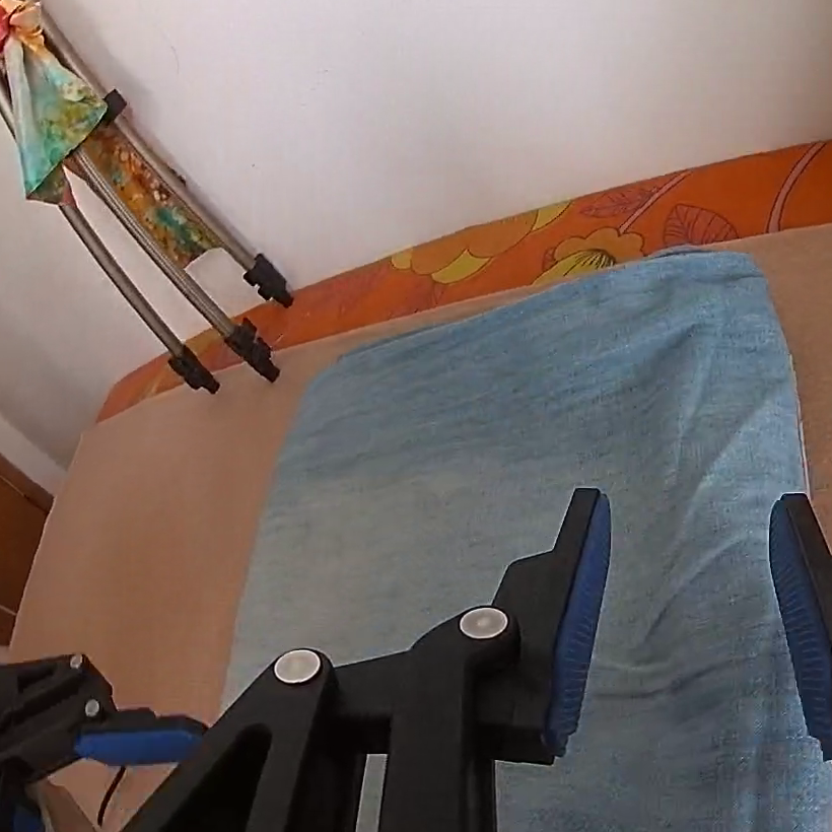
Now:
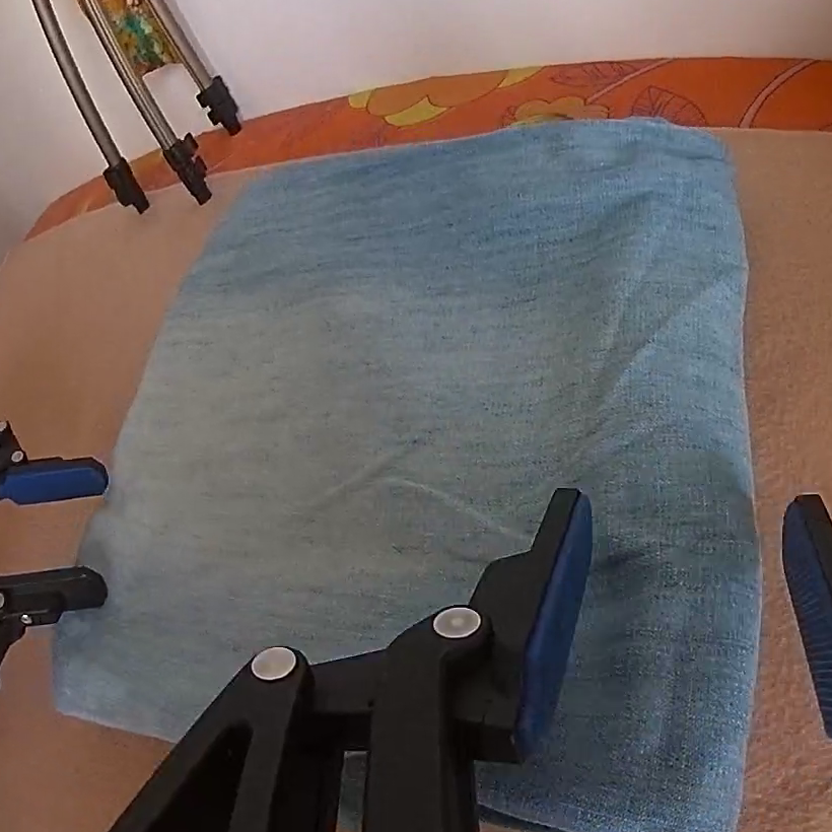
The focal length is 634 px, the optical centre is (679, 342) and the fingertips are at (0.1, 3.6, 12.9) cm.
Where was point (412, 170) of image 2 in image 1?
[469, 341]
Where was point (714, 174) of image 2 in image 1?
[748, 294]
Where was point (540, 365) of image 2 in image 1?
[627, 513]
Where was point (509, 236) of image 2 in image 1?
[573, 394]
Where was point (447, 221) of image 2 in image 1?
[513, 387]
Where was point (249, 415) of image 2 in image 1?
[366, 592]
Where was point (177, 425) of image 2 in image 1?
[295, 604]
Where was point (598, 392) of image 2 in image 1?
[670, 529]
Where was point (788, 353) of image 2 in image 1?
out of view
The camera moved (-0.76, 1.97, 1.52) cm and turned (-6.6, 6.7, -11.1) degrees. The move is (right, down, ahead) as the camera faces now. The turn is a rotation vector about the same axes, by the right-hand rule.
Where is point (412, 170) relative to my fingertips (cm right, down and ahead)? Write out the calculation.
Same point in image 1: (469, 341)
Lens distortion: too large to triangulate
Depth ≈ 24.7 cm
Right of the camera ≈ -11.4 cm
Down from the camera ≈ -7.4 cm
From the fingertips = (right, down, depth) - fingertips = (-11.4, -7.4, 24.7) - (0.1, 3.6, 12.9) = (-11.5, -11.0, 11.8) cm
Is that point where the fingertips would close? no
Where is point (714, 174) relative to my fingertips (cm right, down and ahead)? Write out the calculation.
Same point in image 1: (748, 294)
Lens distortion: too large to triangulate
Depth ≈ 23.0 cm
Right of the camera ≈ 1.3 cm
Down from the camera ≈ -6.3 cm
From the fingertips = (right, down, depth) - fingertips = (1.3, -6.3, 23.0) - (0.1, 3.6, 12.9) = (1.2, -9.9, 10.1) cm
Is that point where the fingertips would close? no
